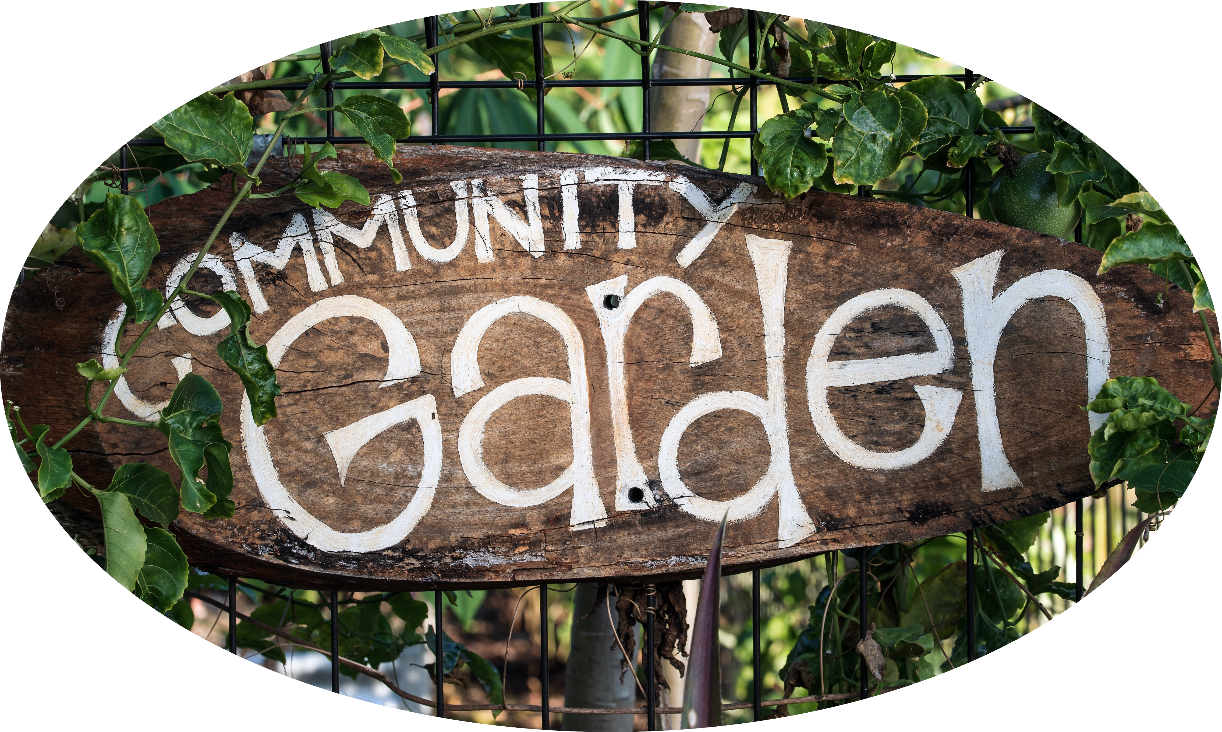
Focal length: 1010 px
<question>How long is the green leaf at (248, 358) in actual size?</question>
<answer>78 mm</answer>
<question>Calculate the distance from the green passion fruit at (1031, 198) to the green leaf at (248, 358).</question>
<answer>537 mm</answer>
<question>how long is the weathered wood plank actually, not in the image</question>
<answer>815 mm</answer>
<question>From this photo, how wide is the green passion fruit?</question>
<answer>58 mm</answer>
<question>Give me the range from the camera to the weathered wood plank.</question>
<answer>690 mm</answer>
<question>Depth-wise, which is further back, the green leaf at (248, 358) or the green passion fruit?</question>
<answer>The green passion fruit</answer>
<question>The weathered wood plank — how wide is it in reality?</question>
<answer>279 mm</answer>
